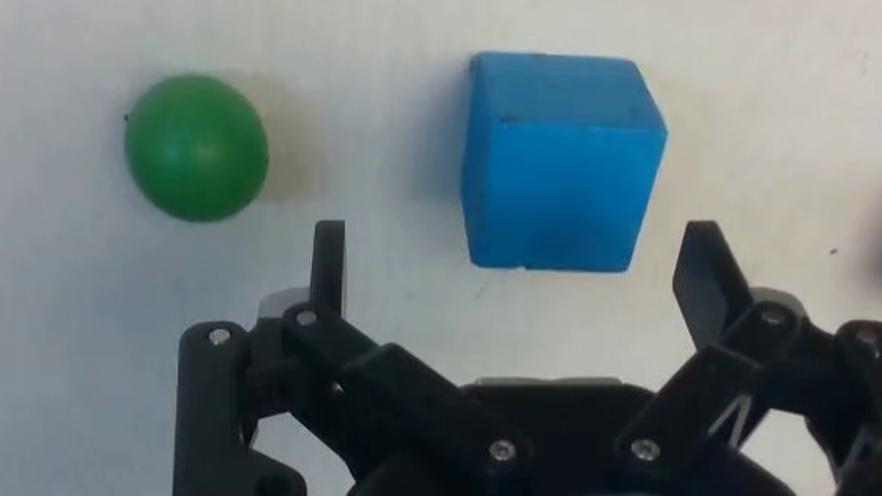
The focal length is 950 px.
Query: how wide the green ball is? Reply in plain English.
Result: It's about 4 cm across.
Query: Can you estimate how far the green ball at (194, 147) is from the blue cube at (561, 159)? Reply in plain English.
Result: Around 11 cm.
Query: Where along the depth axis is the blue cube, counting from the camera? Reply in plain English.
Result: Maybe 27 cm.
